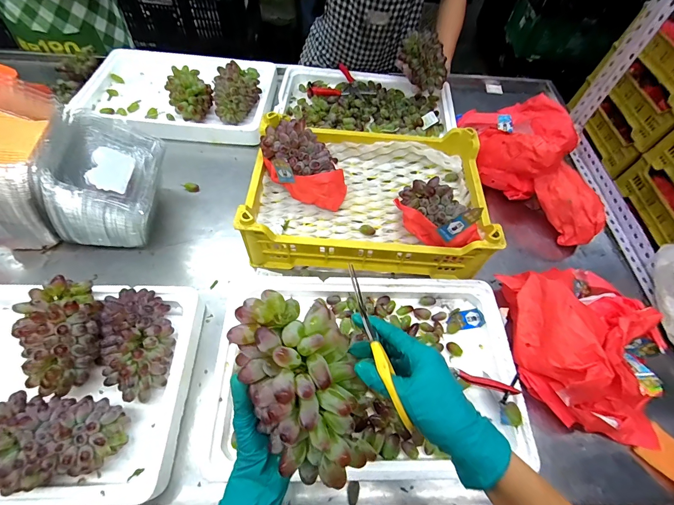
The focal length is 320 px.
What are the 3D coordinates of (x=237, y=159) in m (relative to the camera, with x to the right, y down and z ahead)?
(-0.256, -0.241, 0.818)

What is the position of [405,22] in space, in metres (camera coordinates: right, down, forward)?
(0.201, -0.678, 0.933)

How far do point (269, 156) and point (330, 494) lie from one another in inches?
23.14

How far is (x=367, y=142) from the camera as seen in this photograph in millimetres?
735

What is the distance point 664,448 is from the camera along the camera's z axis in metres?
0.509

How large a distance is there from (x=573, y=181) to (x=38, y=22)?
1550 millimetres

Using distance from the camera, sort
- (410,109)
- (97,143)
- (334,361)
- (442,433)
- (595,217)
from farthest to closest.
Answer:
(410,109), (595,217), (97,143), (334,361), (442,433)

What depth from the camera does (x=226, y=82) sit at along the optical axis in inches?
31.72

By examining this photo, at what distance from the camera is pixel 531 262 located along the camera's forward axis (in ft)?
2.346

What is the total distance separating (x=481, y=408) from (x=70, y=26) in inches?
58.77

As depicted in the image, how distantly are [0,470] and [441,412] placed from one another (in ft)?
1.691

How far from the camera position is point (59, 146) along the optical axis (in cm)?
52.9

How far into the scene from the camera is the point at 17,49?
3.524ft

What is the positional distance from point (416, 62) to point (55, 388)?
1032 millimetres

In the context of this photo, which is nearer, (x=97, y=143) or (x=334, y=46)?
(x=97, y=143)

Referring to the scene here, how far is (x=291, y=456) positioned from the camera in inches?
10.59

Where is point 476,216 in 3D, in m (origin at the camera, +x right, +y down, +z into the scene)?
(0.231, -0.060, 0.525)

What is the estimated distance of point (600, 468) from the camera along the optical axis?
1.651ft

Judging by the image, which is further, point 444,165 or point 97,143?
point 444,165

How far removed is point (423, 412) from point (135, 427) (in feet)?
1.507

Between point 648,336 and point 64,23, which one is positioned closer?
point 648,336

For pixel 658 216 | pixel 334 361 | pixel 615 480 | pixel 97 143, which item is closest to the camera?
pixel 334 361

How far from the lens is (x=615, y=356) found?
49.0cm
